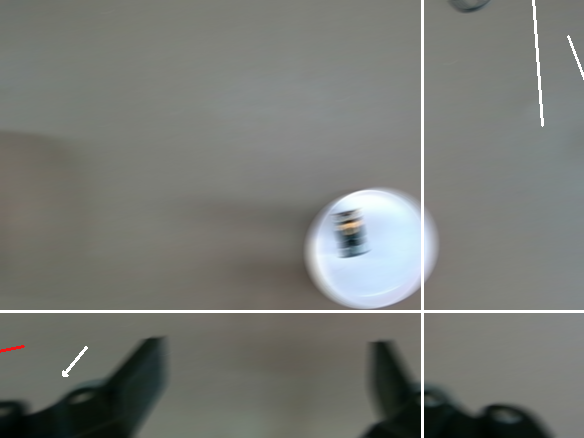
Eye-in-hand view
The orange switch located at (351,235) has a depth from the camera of 505 mm.
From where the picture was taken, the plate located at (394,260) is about 548 mm away.
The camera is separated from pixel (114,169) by 529 mm.
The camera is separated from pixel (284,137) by 519 mm.
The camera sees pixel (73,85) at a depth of 507 mm.
